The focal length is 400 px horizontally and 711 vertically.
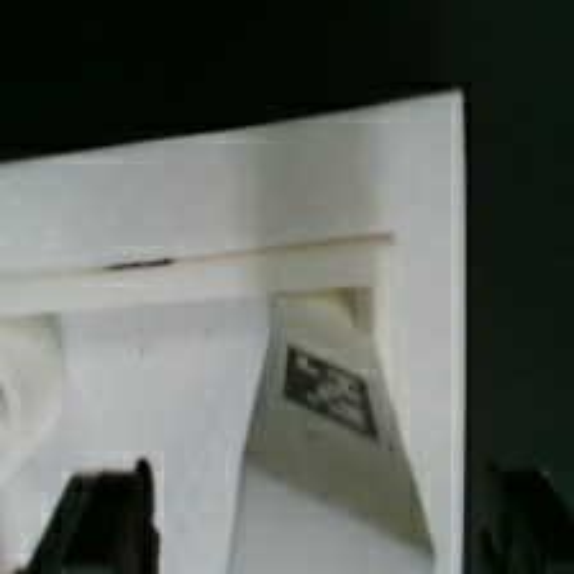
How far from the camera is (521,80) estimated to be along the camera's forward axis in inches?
5.42

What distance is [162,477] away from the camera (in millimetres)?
163

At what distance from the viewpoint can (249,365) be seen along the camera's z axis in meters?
0.155

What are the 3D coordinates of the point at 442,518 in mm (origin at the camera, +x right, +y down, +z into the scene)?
(48, 43, 130)

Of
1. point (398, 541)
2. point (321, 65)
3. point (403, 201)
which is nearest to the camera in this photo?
point (398, 541)

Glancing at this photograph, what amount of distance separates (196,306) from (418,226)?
0.082 meters

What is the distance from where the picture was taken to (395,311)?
123mm

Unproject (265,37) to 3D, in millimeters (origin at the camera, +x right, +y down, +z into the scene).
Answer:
(-9, -48, 141)

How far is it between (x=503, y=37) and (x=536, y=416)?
7.9 cm

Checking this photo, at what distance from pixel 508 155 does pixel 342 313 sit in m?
0.068

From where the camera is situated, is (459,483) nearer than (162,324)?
Yes

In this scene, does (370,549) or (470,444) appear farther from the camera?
(470,444)

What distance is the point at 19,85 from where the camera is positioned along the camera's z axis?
147 millimetres

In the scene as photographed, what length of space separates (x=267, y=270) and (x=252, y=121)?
0.037 metres

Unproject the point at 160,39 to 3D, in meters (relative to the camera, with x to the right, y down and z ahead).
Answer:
(-0.046, -0.048, 0.143)

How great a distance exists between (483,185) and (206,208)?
0.313 ft

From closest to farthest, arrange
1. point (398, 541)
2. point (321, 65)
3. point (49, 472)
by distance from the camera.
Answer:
point (398, 541), point (321, 65), point (49, 472)

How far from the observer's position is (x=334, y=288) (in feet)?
0.410

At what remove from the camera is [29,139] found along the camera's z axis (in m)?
0.149

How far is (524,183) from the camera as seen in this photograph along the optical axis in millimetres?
142

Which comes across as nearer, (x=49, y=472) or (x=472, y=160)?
(x=472, y=160)

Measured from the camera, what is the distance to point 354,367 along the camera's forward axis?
105 mm

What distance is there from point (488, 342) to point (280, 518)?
0.364 ft
